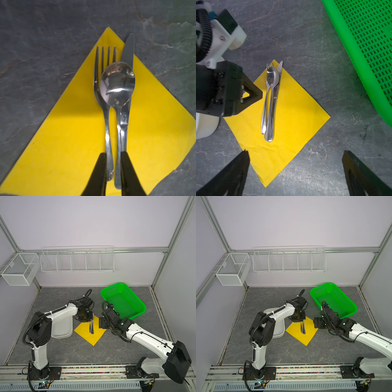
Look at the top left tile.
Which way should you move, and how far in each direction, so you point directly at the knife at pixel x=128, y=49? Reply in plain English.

Lining the jaws up with the knife at pixel x=128, y=49 requires a translation of 1.9 centimetres to the right and 7.7 centimetres up.

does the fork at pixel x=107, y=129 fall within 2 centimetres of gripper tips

No

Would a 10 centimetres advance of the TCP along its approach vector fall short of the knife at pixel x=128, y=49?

No

